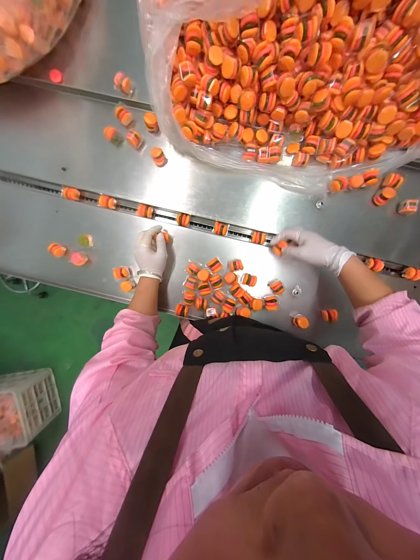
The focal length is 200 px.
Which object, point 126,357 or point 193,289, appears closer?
point 126,357

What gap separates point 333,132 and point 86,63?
0.654 m

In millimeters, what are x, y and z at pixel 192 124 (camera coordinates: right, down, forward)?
(-38, -347, 435)

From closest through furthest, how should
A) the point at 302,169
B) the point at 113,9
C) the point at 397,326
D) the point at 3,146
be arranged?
the point at 397,326
the point at 302,169
the point at 113,9
the point at 3,146

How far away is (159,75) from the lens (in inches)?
15.04

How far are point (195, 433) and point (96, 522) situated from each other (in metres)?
0.099

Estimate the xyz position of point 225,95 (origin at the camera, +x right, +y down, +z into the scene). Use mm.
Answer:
(32, -390, 412)

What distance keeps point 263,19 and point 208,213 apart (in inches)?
13.84

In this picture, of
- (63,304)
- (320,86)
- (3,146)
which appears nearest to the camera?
(320,86)

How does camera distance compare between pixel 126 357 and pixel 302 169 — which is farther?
pixel 302 169

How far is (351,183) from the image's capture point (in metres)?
0.466

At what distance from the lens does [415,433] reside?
180 mm

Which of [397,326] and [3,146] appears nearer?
[397,326]

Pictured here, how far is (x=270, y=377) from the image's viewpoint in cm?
27.2

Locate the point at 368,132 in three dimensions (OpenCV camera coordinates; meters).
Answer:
(0.332, -0.309, 0.409)

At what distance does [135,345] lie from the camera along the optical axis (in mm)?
387

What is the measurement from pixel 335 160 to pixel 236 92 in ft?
0.884

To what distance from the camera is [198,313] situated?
1.858 ft

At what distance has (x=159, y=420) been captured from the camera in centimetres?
21.3

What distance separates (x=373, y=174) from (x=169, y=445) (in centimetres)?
64.5

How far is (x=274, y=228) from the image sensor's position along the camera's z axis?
51.5cm

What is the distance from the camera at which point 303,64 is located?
1.236 ft

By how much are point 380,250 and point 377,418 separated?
832mm
